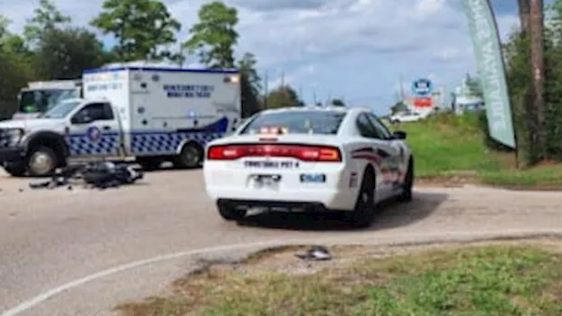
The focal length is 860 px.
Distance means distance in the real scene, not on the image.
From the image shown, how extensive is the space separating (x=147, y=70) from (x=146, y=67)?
82 millimetres

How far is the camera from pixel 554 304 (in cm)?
632

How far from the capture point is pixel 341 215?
11955mm

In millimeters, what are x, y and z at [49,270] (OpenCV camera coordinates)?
(-2253, 1095, 8270)

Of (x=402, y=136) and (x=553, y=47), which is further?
(x=553, y=47)

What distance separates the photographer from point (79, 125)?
73.3 feet

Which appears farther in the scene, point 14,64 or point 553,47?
point 14,64

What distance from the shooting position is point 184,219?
12.1 metres

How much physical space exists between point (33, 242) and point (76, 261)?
1623 mm

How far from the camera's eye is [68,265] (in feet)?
28.1

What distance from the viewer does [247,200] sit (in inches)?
428

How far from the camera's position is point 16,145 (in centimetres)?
2122

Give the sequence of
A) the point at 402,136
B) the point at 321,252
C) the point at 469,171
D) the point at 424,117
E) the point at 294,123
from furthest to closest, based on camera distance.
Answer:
the point at 424,117, the point at 469,171, the point at 402,136, the point at 294,123, the point at 321,252

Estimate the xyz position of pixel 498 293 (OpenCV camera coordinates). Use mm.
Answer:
(1619, 1015, 6571)

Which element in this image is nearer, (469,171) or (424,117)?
(469,171)

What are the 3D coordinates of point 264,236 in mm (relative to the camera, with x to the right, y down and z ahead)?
(-202, 943, 10335)

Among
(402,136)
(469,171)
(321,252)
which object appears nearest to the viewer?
(321,252)

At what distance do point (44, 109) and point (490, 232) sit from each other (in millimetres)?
21355

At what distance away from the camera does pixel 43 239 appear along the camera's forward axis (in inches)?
407

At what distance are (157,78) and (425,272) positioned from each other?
17.4 meters

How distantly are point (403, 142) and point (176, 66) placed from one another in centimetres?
1253

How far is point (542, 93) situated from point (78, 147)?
12008mm

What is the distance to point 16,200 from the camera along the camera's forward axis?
15441mm
